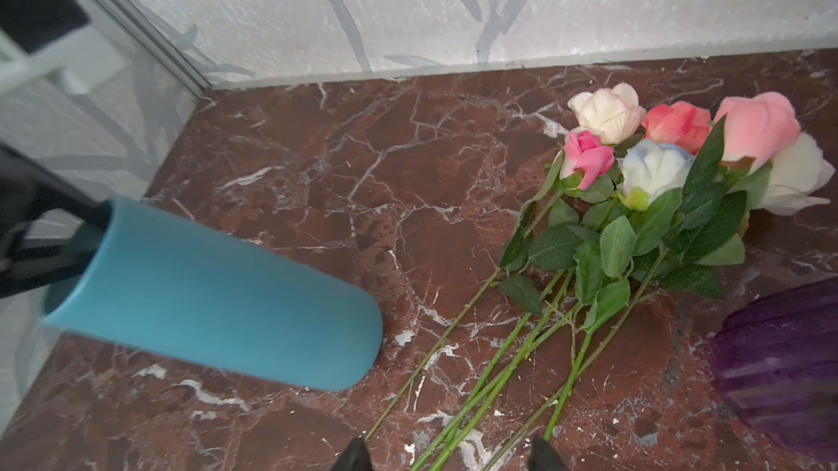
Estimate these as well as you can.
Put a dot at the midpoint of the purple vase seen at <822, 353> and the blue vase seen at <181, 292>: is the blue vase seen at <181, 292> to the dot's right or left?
left
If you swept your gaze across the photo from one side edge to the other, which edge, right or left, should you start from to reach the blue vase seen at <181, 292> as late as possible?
right
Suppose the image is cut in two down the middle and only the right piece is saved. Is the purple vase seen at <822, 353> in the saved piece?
yes
